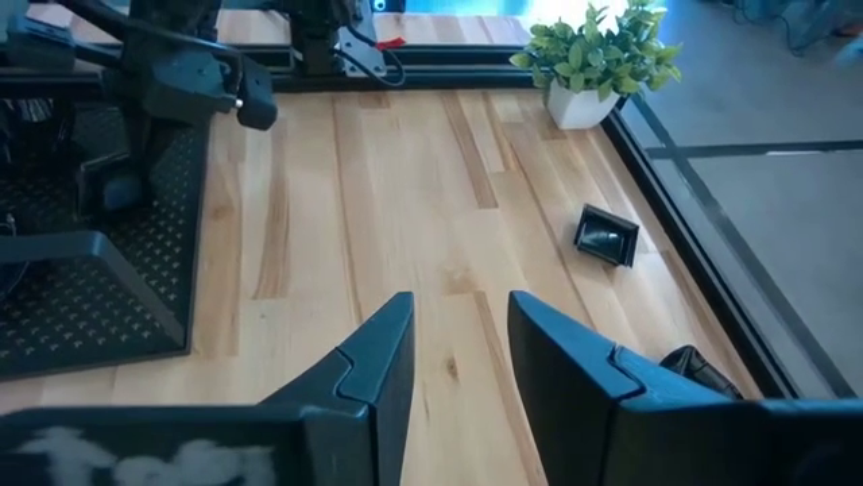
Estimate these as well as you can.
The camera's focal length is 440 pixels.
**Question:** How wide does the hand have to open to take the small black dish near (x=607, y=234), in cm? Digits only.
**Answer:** 5.9

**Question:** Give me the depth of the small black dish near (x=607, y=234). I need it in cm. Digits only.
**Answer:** 46.5

